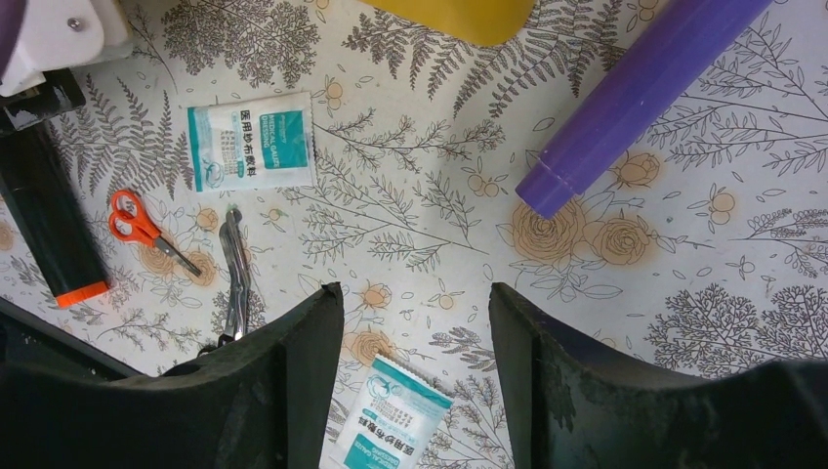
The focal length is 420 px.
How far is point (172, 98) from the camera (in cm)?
29.9
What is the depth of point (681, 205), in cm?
22.3
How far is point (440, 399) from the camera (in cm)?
28.1
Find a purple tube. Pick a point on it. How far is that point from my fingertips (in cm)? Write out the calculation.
Where the fingertips would meet: pixel (415, 291), depth ≈ 14.9 cm
Purple tube: pixel (636, 98), depth ≈ 19.4 cm
Ahead = object depth - fingertip depth = 19.4 - 14.9 = 4.5 cm
Right of the fingertips ≈ 10.2 cm
Down from the fingertips ≈ -8.4 cm
Distance = √(ahead² + right² + down²) = √(4.5² + 10.2² + (-8.4)²) = 14.0 cm
